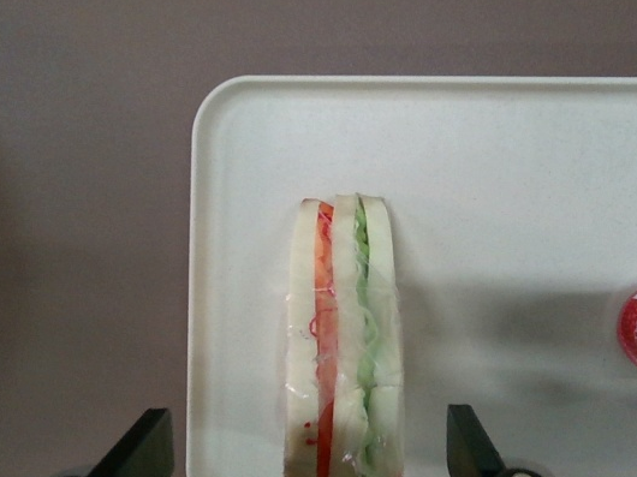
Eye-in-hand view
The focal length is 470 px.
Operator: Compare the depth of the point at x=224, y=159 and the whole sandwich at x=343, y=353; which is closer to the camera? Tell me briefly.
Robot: The whole sandwich at x=343, y=353 is closest.
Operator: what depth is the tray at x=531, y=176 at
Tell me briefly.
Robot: Its depth is about 22.9 centimetres.
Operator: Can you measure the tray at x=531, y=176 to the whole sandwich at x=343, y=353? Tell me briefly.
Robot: Looks like 13.3 centimetres.
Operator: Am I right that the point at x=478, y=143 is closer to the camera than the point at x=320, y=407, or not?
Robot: nope
